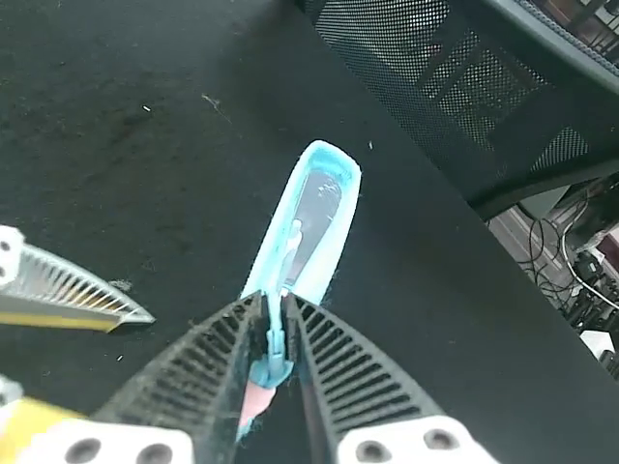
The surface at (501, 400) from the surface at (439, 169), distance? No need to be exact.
0.28 m.
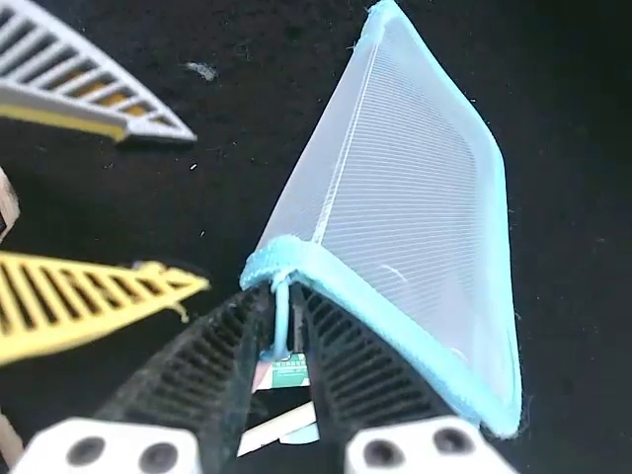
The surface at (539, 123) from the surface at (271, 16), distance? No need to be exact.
0.20 m.
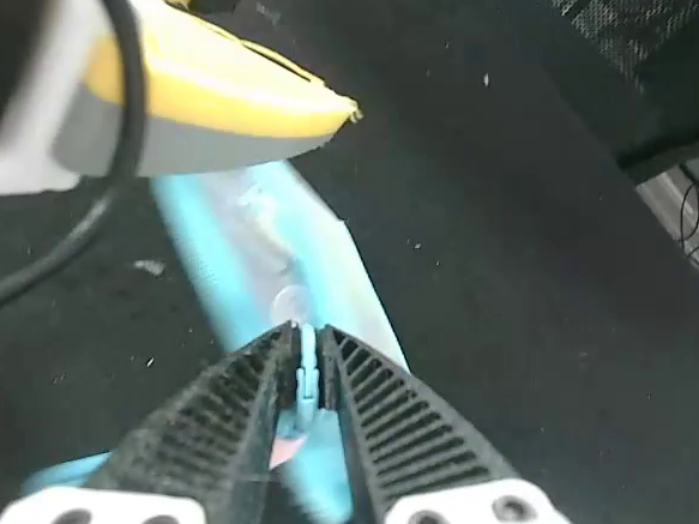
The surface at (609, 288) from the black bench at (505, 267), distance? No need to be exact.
0.09 m.
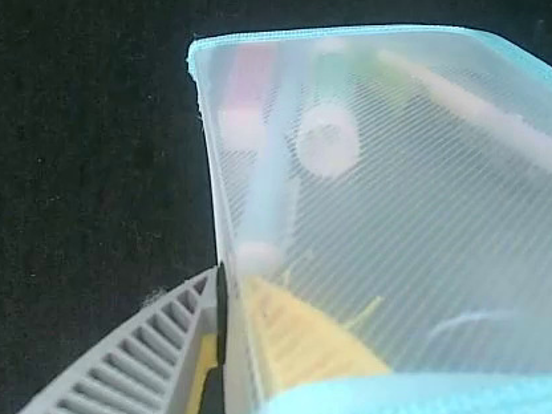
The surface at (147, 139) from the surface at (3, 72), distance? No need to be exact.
0.06 m.
